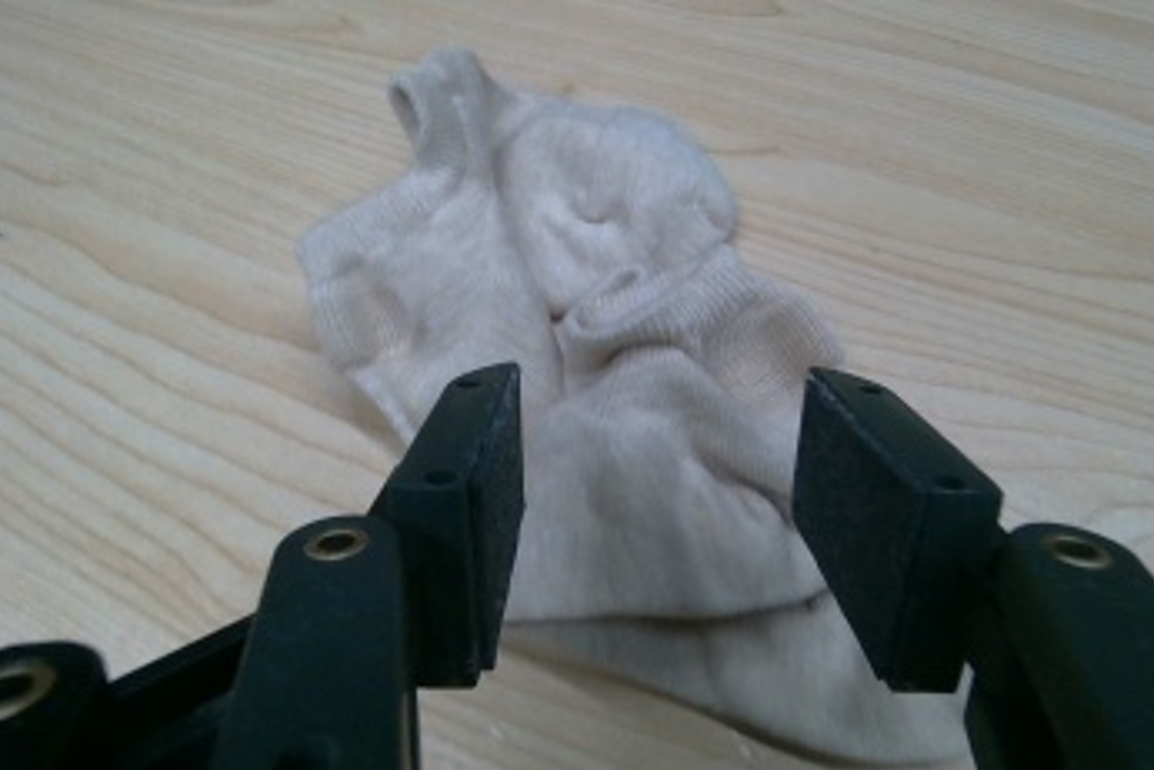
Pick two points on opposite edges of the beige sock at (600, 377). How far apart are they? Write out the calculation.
Physical size ≈ 16.5 cm
Edges: (407, 76), (843, 754)
Size in the image = √((843 − 407)² + (754 − 76)²) = 806 px
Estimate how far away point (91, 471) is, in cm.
16.3
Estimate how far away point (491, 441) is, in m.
0.083
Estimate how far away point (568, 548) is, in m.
0.127
